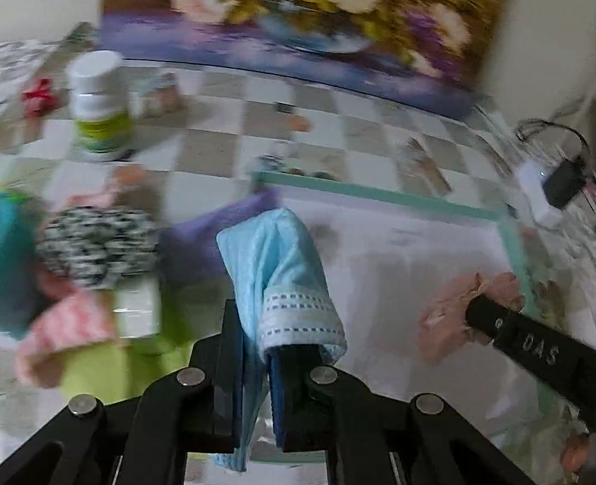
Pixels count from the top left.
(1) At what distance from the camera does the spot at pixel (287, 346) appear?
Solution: Looks like 83 mm.
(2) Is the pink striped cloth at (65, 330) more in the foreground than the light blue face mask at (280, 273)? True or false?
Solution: false
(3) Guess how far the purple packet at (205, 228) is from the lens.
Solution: The purple packet at (205, 228) sits about 212 mm away.
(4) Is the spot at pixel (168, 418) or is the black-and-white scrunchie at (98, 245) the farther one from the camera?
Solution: That's the black-and-white scrunchie at (98, 245).
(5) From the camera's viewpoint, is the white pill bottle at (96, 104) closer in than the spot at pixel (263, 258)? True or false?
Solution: false
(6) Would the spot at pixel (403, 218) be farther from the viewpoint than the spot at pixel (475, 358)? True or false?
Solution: true
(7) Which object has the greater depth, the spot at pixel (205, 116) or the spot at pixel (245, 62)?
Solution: The spot at pixel (245, 62) is farther.
